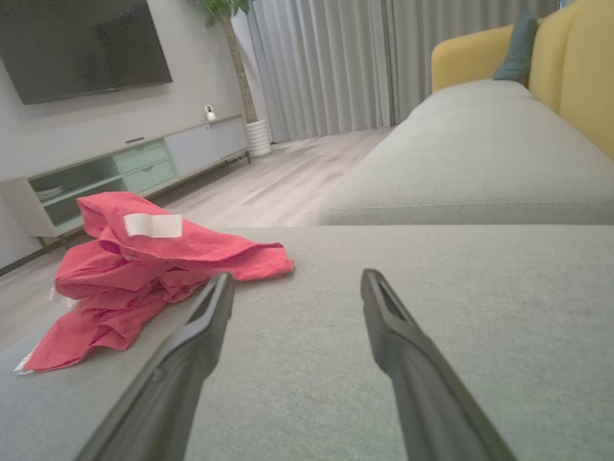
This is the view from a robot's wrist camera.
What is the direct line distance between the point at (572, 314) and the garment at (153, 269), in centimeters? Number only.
36
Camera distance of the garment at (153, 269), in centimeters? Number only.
32
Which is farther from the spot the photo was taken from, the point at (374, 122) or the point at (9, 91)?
point at (374, 122)
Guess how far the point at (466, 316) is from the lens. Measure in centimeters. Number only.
24
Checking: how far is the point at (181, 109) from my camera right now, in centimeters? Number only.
306
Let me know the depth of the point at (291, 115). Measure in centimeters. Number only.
418
